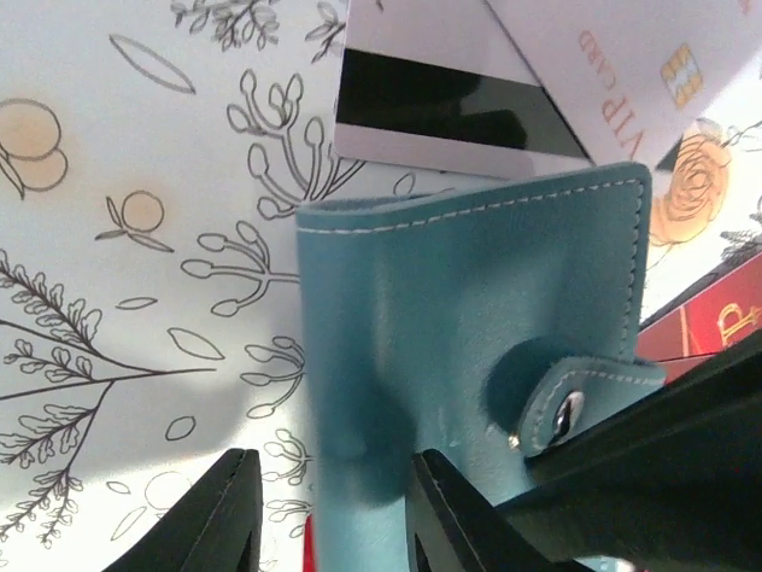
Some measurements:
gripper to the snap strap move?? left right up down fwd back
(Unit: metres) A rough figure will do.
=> right: 0.05 meters; up: 0.01 meters; forward: 0.02 meters
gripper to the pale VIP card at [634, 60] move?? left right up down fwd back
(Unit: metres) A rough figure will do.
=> right: 0.06 meters; up: 0.07 meters; forward: 0.05 meters
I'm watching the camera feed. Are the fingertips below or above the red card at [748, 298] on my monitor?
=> below
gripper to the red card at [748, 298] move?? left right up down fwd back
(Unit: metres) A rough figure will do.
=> right: 0.11 meters; up: 0.01 meters; forward: 0.06 meters
